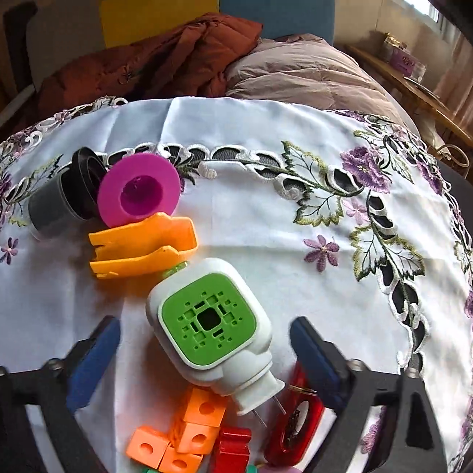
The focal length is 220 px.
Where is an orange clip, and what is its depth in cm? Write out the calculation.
Pixel: (144, 250)
Endpoints: (135, 223), (150, 275)
Size in pixels = √((150 - 135)² + (275 - 223)²) = 54 px
True size ≈ 3.2 cm
Depth = focal length · true size / size in pixels = 220 · 3.2 / 54 = 13.0 cm
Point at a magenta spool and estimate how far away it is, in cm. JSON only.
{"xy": [139, 189], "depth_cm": 14.0}
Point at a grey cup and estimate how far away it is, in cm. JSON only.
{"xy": [61, 203], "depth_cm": 12.2}
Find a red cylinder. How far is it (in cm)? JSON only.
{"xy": [293, 429], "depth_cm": 8.4}
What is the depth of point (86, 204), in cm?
12.3
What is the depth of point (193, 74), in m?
0.33
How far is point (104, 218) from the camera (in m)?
0.13
